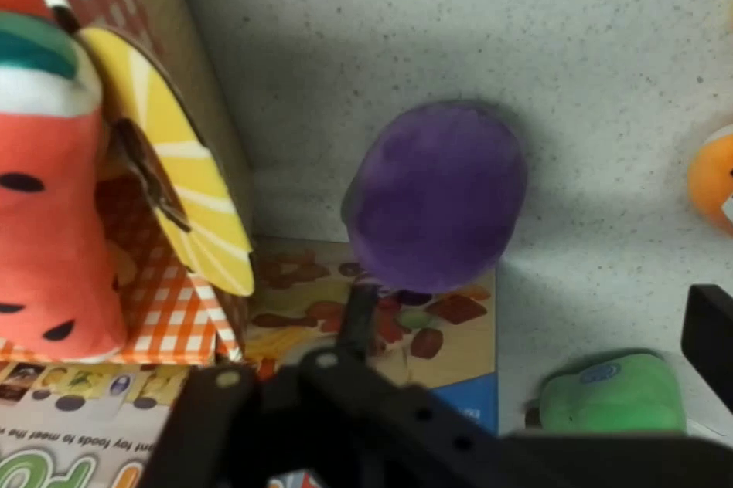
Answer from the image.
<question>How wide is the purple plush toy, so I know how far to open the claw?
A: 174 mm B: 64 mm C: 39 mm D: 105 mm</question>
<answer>B</answer>
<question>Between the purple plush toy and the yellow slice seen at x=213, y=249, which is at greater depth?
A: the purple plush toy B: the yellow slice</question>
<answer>A</answer>
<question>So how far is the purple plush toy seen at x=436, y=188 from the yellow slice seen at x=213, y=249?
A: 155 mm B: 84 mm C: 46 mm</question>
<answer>B</answer>
